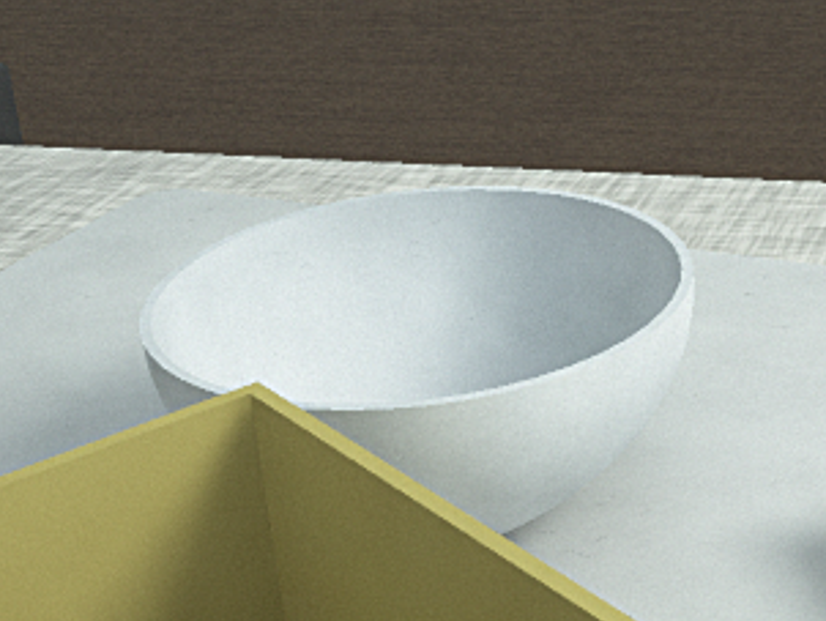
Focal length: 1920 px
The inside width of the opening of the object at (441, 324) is 0.135 meters.
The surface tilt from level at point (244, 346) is 61 deg.
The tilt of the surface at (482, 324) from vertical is 38 deg.
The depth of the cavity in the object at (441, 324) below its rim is 0.054 meters.
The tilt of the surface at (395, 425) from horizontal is 87 deg.
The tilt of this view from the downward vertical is 67 deg.
